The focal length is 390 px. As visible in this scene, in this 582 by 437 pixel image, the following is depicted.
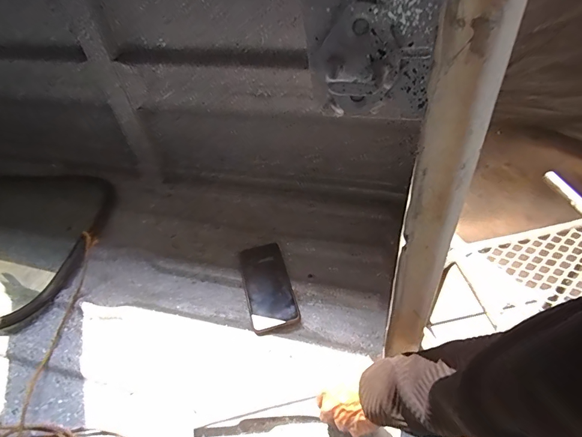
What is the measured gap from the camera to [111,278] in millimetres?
754

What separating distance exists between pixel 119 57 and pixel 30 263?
451 millimetres

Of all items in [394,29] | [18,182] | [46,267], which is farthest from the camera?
[18,182]

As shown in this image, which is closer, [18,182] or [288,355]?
[288,355]

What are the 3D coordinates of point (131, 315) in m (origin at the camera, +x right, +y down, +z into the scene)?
(-0.284, 0.172, 0.690)

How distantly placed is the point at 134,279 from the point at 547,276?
2.926 feet

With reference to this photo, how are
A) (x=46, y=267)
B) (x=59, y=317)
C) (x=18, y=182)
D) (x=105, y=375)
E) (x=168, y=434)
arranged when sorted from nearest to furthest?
(x=168, y=434) < (x=105, y=375) < (x=59, y=317) < (x=46, y=267) < (x=18, y=182)

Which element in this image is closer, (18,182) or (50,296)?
(50,296)

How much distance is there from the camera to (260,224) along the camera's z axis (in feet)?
2.637

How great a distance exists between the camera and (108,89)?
0.787 metres

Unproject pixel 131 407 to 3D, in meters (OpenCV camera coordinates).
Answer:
(-0.236, 0.279, 0.575)

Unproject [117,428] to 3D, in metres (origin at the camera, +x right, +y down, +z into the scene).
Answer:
(-0.248, 0.301, 0.557)

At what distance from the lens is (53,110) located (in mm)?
897

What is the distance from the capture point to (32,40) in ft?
2.641

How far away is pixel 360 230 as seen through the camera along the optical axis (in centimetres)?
75.2

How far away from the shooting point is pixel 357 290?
67.0 centimetres

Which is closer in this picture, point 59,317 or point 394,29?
point 394,29

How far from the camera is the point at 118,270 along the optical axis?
760 millimetres

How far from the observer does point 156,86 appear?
76.0 cm

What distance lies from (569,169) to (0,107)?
7.464ft

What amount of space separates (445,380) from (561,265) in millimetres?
758

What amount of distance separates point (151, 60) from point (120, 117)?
0.170 m

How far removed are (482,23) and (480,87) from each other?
37 mm
